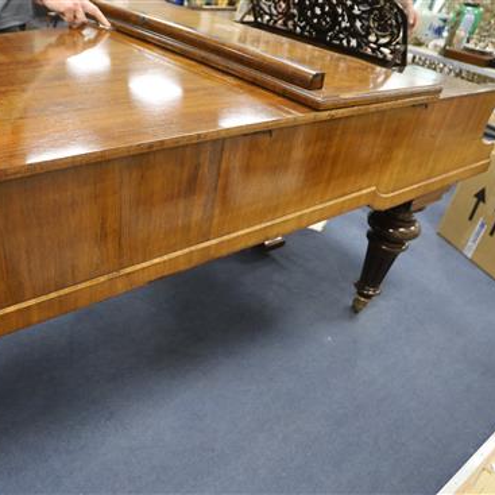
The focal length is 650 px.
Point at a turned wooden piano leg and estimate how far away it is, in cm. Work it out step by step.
Location: (383, 248)
Endpoints: (355, 310), (406, 202)
Size in pixels = sqrt((406 - 355)**2 + (310 - 202)**2) = 119 px
Real size ~ 56.0 cm
Depth = focal length * real size / size in pixels = 650 * 56.0 / 119 = 305.9 cm
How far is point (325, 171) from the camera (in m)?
2.278
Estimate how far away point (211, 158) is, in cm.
199.0
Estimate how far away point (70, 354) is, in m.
3.025
